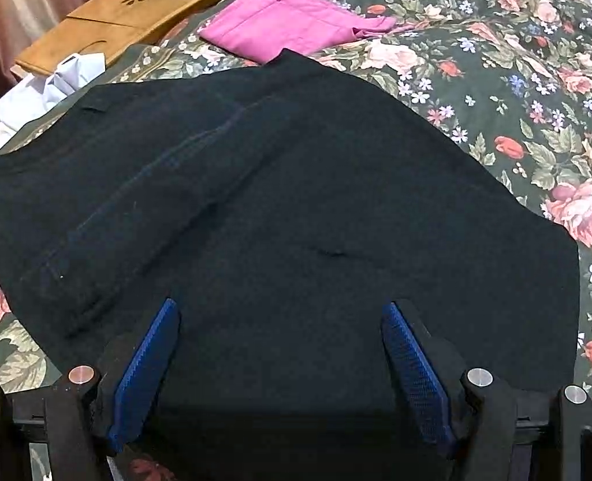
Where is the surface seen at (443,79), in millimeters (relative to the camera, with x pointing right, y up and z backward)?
(127, 134, -262)

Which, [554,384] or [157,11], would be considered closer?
[554,384]

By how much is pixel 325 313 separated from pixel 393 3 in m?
0.54

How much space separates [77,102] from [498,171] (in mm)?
401

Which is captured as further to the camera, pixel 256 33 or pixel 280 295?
pixel 256 33

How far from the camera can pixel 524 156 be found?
239 mm

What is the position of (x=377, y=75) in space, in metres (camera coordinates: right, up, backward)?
(0.066, 0.130, -0.258)

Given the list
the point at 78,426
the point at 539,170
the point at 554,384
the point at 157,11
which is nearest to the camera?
the point at 78,426

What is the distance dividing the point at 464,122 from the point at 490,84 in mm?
62

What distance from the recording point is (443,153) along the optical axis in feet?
0.64

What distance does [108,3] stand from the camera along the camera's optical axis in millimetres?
567

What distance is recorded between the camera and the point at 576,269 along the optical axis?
0.16 m

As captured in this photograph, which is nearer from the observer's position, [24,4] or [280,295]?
[280,295]

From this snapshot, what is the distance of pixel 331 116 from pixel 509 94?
7.45 inches

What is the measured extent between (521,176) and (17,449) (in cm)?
30.6

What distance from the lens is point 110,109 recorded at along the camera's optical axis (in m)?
0.28

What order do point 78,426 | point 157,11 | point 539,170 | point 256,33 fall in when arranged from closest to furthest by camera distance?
point 78,426
point 539,170
point 256,33
point 157,11

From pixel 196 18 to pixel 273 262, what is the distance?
1.503ft

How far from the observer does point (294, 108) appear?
0.20 m

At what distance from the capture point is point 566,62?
347mm

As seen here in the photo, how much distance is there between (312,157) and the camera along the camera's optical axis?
6.96 inches

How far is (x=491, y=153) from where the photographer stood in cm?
23.9

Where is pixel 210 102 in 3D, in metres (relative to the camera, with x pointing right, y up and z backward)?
(-0.054, 0.087, -0.210)
